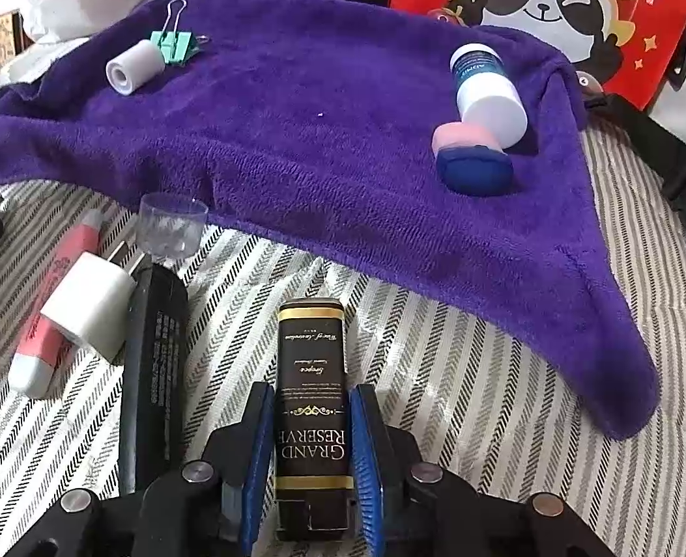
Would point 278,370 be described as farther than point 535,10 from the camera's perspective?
No

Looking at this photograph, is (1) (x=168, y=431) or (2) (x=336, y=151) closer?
(1) (x=168, y=431)

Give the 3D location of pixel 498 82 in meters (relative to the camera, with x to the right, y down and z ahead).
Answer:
(0.083, -0.103, 0.182)

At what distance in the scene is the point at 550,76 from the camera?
0.694 feet

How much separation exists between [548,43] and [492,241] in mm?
227

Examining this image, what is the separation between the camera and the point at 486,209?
6.85 inches

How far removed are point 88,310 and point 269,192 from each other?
7.4cm

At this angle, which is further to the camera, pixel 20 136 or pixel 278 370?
pixel 20 136

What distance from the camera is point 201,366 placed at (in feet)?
0.422

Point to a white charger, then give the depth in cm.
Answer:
(90, 305), 11.2 cm

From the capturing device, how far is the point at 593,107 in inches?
9.02

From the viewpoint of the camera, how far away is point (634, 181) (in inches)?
8.57

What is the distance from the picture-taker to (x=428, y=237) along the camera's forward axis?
12.6 cm

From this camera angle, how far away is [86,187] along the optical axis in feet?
0.571

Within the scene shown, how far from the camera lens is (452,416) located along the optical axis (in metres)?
0.124

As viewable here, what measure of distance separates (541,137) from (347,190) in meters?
0.142

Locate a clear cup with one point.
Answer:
[171,225]

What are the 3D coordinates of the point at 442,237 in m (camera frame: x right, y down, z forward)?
(0.032, -0.013, 0.124)

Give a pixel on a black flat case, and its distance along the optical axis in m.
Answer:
(156, 367), 0.111 m

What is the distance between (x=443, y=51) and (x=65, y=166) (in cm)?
25.0
